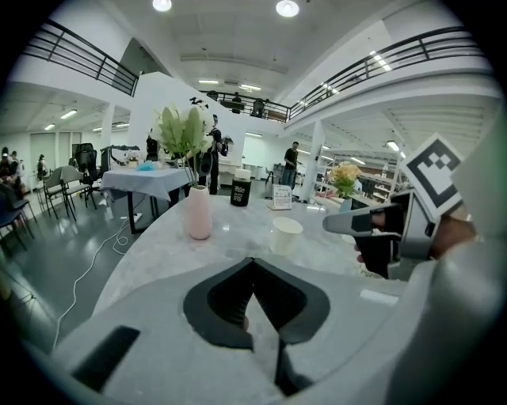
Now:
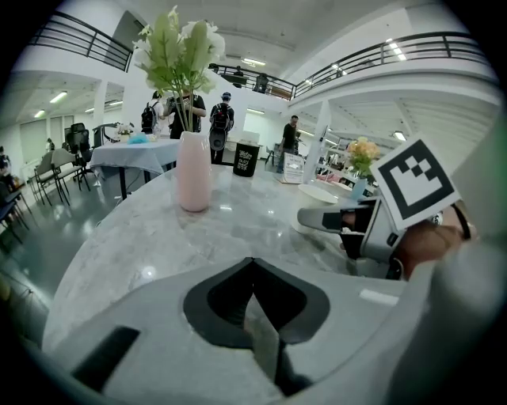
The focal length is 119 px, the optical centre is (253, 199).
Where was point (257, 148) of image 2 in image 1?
[249, 182]
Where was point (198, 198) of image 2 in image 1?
[203, 230]
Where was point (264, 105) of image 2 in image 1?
[262, 129]
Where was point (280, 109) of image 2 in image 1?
[276, 131]
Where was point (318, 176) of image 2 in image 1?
[318, 192]
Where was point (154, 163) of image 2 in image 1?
[162, 190]
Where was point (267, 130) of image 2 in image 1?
[265, 151]
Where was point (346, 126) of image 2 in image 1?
[340, 142]
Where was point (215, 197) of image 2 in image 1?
[215, 226]
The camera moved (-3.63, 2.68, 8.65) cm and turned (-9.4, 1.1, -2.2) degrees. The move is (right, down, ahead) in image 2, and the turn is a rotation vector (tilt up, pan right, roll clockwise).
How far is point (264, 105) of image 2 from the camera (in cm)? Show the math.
Same point in image 1: (262, 129)
Lens distortion: too large to triangulate
Depth: about 391.3 cm
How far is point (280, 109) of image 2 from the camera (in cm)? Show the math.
Same point in image 1: (276, 131)
Lens distortion: too large to triangulate
Depth: about 407.9 cm
